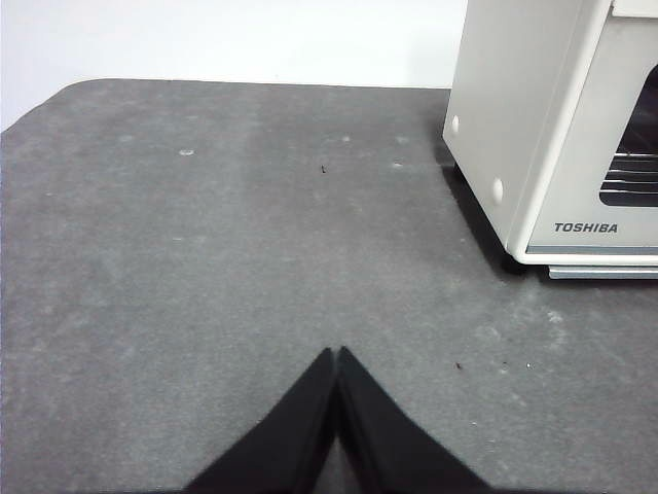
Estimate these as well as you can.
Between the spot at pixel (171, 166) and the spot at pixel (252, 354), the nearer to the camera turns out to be the spot at pixel (252, 354).
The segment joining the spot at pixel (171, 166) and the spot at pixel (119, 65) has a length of 31.5cm.
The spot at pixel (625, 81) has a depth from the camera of 24.0cm.
